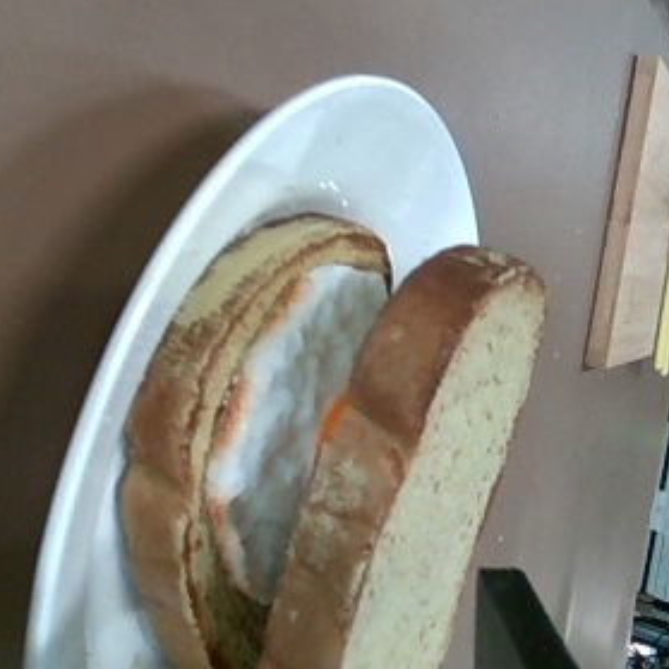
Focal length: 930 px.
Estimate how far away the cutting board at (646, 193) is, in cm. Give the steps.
Real size ≈ 23.6 cm
Edges: (620, 363), (666, 70)
Size in pixels = √((666 − 620)² + (363 − 70)²) = 297 px
Depth = focal length × real size ÷ size in pixels = 930 × 23.6 ÷ 297 = 73.9 cm
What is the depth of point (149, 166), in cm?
21.2
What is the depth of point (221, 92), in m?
0.23
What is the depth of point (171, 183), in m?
0.22
